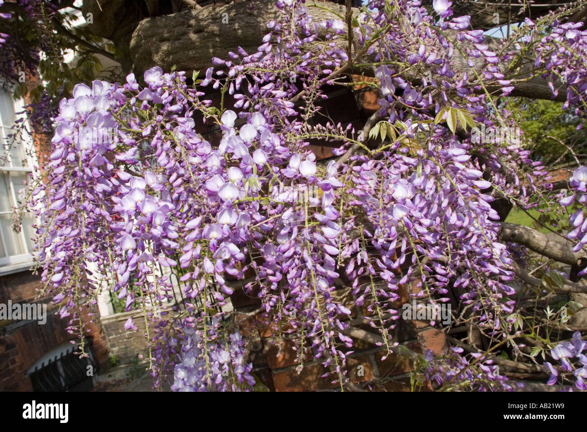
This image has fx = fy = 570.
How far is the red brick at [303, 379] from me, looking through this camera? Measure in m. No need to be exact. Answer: 1.7
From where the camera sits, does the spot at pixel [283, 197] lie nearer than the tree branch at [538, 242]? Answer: yes
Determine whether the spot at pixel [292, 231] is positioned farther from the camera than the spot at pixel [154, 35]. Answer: no
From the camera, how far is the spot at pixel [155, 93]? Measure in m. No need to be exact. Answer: 1.4
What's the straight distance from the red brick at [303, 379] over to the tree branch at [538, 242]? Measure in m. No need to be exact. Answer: 0.8
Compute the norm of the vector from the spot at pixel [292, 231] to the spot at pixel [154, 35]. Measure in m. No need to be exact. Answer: 0.8
